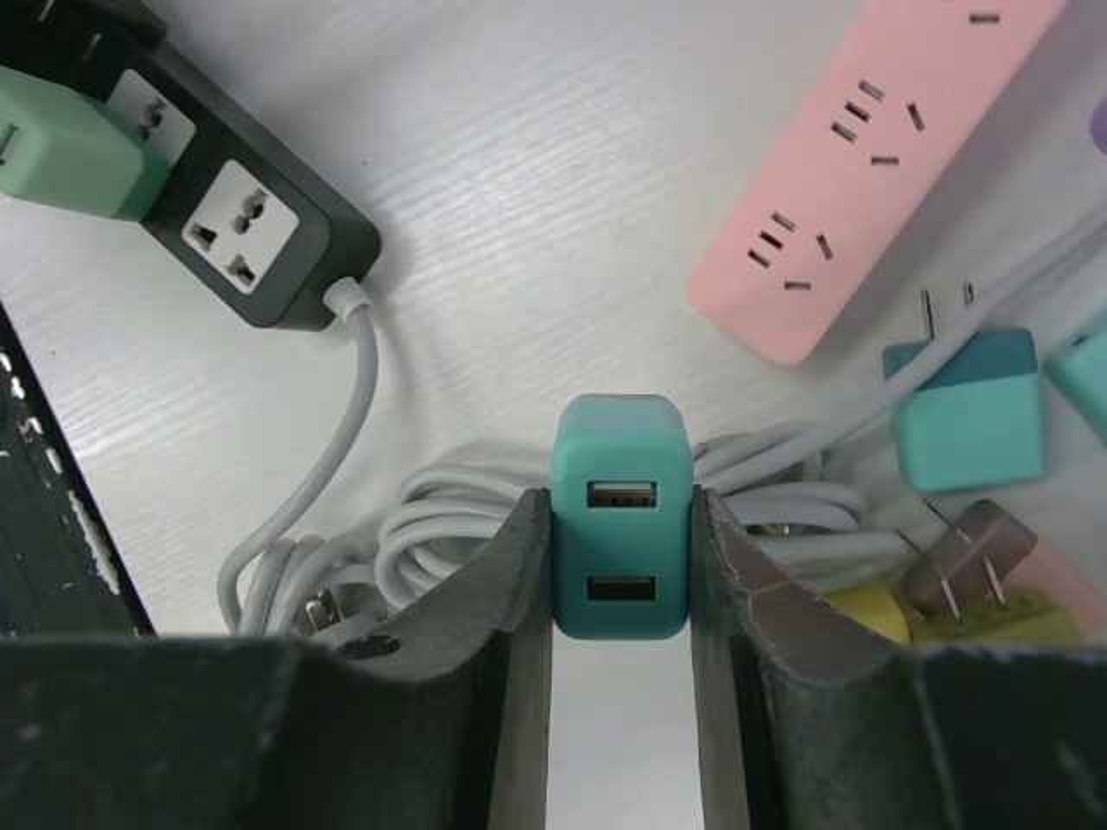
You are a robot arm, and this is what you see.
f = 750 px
### If the camera were centred on the pink power strip at (x=934, y=52) and should pan to centre the green plug at (x=38, y=137), which pan direction would be an error, left or right?
right

### Does moving the black power strip at (x=89, y=44) to the image centre require increasing its x-coordinate?
yes

### If the image were rotated 90 degrees clockwise, would the pink power strip at (x=934, y=52) be above or below the black power strip at (x=89, y=44)?
below

### Sweeping a ruler's edge bottom-to-top across the picture, which object does it meet first, the teal plug at (x=969, y=422) or the black power strip at (x=89, y=44)?
the teal plug

### Tracing a straight line with your finger from the green plug at (x=38, y=137) toward the teal plug at (x=969, y=422), do you move right or left?
right

